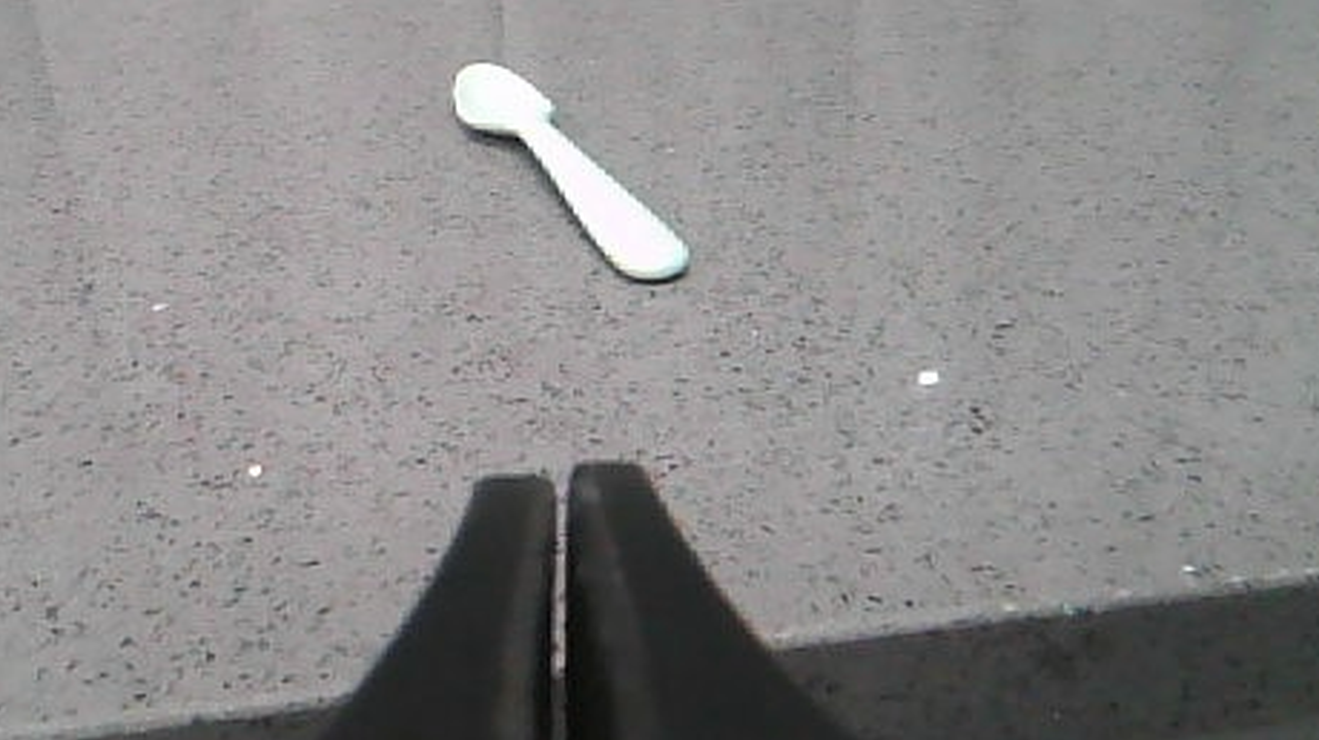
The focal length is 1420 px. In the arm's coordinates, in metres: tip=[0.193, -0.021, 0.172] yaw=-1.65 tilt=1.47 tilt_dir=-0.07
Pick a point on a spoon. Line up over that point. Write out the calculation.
Spoon: at (569, 167)
Where the gripper would land: below the image
Gap right in the image ≈ 0.009 m
Gap up in the image ≈ 0.304 m
Image right, in the arm's axes = (cos(yaw), sin(yaw)) = (cos(-1.65), sin(-1.65)) = (-0.079, -0.997)
Image up, in the arm's axes = (-sin(yaw), cos(yaw)) = (0.997, -0.079)
Move = gap right × image right + gap up × image up = 0.009 × (-0.079, -0.997) + 0.304 × (0.997, -0.079) = (0.302, -0.033) m
Goal = tip + move = (0.193, -0.021) + (0.302, -0.033) = (0.495, -0.054) m
Length of the move = √(0.302² + (-0.033)²) = 0.304 m
Lined up to begin with (within 0.02 m)? 0.304 ≥ 0.02, so no
